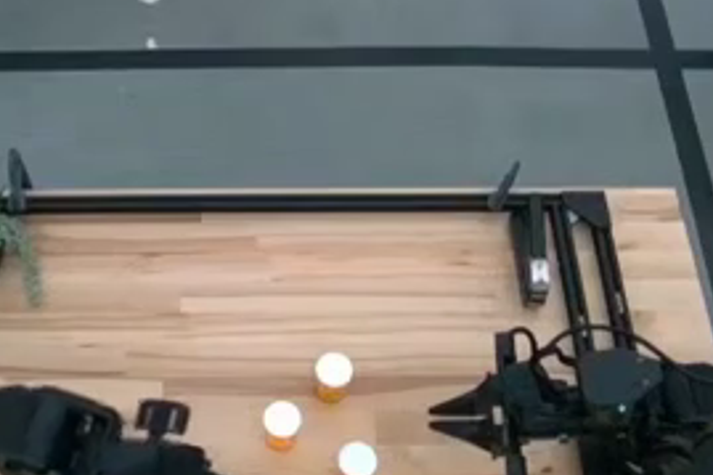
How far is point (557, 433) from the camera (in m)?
0.890
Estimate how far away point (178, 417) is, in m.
0.846
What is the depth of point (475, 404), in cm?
93.7
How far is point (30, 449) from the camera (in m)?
0.682
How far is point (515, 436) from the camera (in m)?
0.899
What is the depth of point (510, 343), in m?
0.932
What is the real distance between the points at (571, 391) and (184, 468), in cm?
43.0
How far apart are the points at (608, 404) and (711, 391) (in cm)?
12.8
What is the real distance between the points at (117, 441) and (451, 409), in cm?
40.2
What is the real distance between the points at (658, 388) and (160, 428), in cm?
51.1
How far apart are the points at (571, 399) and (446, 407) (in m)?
0.131
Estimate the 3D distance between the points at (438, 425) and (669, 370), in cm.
24.0
